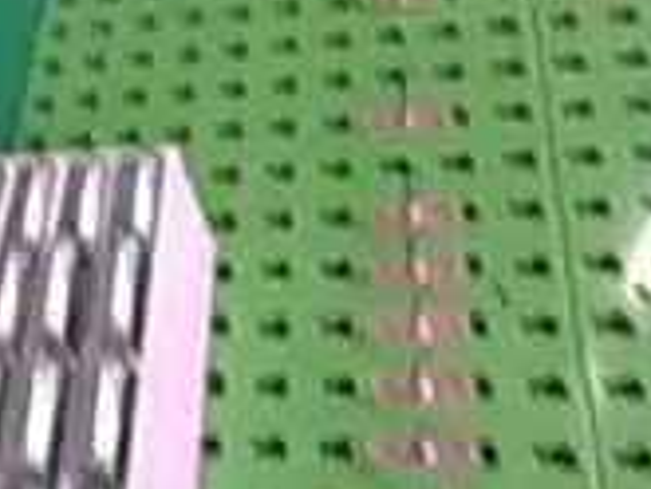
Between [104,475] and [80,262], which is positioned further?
[80,262]

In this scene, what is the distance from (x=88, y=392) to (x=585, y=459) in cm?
34.8

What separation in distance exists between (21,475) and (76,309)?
108 mm

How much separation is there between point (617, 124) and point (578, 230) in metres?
0.11

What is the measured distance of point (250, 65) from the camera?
837 mm

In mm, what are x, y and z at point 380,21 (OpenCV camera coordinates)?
(50, -215, 846)

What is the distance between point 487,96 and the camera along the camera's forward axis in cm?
79.1

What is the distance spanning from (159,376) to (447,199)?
31.0cm

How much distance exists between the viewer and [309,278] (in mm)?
718

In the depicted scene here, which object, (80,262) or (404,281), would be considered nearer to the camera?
(80,262)

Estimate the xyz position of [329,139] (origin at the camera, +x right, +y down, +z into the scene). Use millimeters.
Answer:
(1, -94, 785)

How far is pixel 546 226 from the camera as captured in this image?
725mm

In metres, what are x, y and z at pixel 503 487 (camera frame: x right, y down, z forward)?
(0.118, 0.168, 0.629)

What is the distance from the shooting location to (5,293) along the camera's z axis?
54.0 centimetres

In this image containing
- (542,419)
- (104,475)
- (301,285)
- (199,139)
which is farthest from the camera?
(199,139)

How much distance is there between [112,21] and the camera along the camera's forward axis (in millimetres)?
885

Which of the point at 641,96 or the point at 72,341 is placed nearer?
the point at 72,341

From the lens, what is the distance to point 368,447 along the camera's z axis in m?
0.65

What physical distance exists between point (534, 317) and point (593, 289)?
49mm

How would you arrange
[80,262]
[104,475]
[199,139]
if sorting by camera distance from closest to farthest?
[104,475], [80,262], [199,139]

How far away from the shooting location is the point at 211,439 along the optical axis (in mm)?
660

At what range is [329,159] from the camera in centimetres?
77.4

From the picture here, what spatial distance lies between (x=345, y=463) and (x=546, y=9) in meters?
0.46
